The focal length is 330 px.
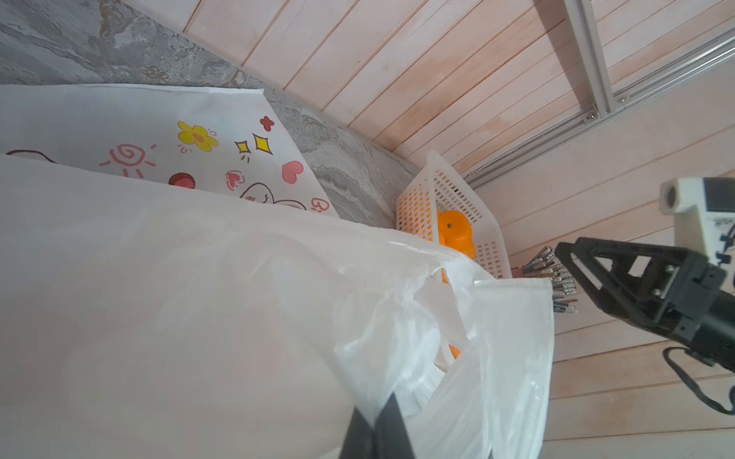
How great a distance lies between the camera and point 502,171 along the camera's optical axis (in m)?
0.813

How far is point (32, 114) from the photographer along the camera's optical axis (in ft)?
0.825

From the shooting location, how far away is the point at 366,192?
54.7 cm

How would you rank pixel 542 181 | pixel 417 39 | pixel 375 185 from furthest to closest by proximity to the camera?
1. pixel 542 181
2. pixel 375 185
3. pixel 417 39

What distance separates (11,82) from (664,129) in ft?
3.089

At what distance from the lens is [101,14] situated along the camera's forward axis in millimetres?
322

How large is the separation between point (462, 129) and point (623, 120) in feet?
1.125

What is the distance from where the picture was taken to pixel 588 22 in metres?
0.463

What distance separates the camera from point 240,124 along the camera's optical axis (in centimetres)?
39.0

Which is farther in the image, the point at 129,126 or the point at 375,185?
the point at 375,185

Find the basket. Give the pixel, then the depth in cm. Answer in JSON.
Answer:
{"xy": [453, 189], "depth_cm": 61.8}

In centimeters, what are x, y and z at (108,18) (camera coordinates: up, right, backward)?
(19.1, -24.9, -32.5)

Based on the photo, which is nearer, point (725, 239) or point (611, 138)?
point (725, 239)

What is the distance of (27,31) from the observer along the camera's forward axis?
10.73 inches

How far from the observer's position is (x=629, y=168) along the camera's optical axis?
659 mm

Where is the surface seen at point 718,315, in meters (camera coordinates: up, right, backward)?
(-0.062, 0.273, -0.247)

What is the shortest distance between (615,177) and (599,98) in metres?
0.163

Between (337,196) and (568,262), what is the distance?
0.305 meters
